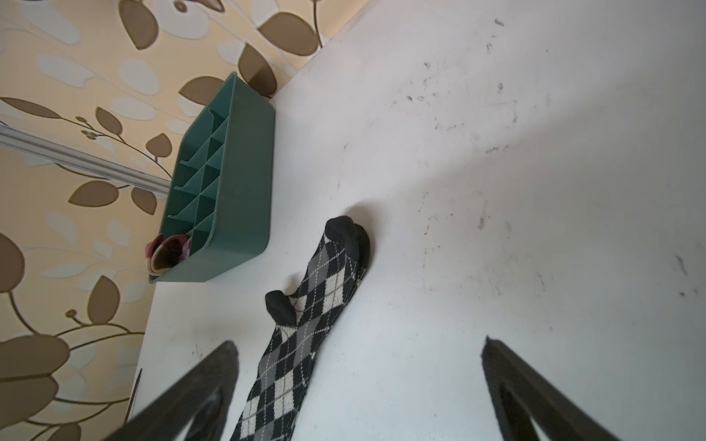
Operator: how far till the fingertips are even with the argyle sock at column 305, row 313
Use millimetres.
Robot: 135
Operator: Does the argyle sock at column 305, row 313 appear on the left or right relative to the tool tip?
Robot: left
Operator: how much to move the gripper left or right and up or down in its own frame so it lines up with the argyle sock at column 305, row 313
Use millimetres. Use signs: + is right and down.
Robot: -59, 125
